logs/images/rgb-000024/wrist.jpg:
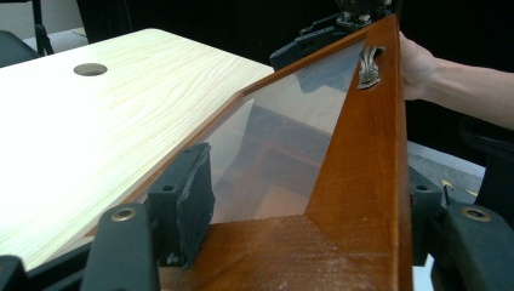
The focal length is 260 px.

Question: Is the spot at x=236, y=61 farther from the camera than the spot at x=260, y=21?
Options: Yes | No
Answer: No

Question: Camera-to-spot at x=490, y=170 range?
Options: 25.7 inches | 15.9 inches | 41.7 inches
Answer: 15.9 inches

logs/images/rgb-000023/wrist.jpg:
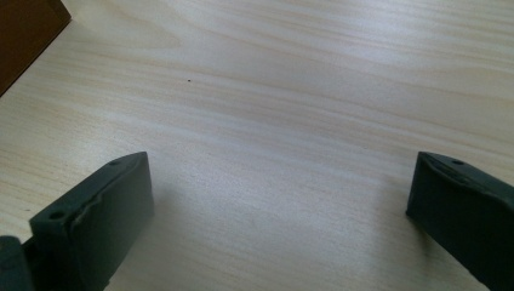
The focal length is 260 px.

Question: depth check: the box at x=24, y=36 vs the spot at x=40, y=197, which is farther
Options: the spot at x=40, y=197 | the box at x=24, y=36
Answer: the box at x=24, y=36

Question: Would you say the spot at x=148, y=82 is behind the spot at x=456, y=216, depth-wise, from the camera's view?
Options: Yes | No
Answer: Yes

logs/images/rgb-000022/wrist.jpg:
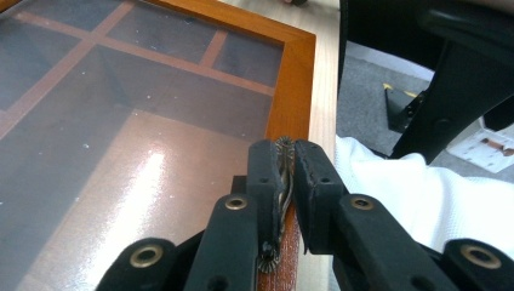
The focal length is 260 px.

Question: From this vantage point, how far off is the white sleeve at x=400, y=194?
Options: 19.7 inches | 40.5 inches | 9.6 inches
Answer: 9.6 inches

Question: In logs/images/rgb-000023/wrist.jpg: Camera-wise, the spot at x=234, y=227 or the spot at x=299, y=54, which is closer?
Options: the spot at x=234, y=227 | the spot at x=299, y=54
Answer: the spot at x=234, y=227

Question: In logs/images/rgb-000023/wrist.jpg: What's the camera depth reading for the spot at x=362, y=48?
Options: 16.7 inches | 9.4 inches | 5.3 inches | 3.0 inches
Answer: 5.3 inches

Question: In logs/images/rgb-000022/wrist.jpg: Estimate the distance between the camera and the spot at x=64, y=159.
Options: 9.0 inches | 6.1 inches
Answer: 6.1 inches

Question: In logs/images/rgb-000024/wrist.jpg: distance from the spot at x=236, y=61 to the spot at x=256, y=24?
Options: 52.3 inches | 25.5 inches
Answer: 25.5 inches

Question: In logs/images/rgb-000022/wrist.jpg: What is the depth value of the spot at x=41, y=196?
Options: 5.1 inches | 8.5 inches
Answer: 5.1 inches

